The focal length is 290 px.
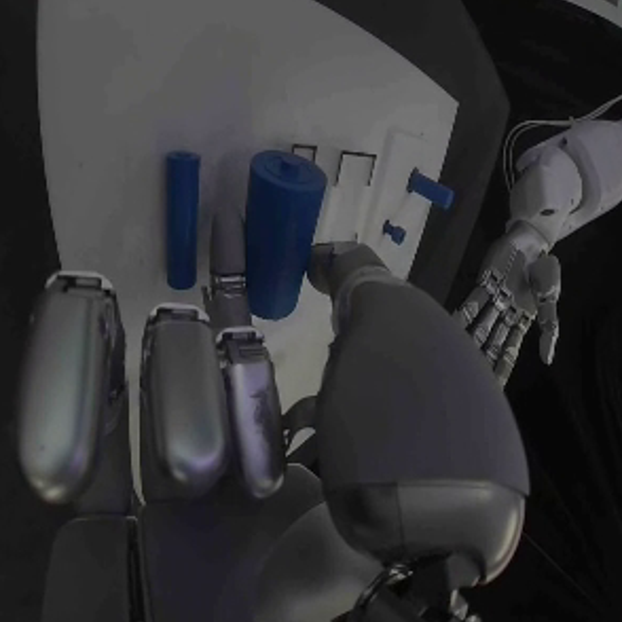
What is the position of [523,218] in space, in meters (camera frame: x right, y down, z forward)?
(0.305, -0.102, 0.337)

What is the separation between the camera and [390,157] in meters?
0.222

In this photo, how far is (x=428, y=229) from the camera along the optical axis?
0.380 metres

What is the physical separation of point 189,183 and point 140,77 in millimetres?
40

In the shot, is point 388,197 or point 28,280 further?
point 388,197

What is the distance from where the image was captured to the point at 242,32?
100 mm

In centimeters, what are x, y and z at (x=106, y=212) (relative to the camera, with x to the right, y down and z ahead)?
(-8.2, -3.2, 9.3)

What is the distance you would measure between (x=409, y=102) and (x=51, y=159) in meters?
0.253

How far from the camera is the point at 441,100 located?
258 mm

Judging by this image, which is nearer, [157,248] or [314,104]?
[157,248]

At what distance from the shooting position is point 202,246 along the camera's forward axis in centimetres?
13.6

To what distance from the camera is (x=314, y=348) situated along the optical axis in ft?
0.908

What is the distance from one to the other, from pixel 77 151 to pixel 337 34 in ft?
0.477

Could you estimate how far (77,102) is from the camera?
0.220ft

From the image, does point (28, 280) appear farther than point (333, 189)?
No

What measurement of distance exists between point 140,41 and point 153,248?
7.2 cm

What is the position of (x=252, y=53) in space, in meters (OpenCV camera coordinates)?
(-0.025, -0.095, 0.109)

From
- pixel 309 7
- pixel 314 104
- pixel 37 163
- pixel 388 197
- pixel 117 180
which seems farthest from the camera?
pixel 388 197

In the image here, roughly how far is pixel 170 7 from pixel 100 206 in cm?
6.9

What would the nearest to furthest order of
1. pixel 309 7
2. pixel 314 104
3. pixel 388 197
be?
pixel 309 7, pixel 314 104, pixel 388 197

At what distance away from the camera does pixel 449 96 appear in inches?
10.68

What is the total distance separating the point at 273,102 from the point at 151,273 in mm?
92

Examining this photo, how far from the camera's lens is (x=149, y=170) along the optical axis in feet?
0.327
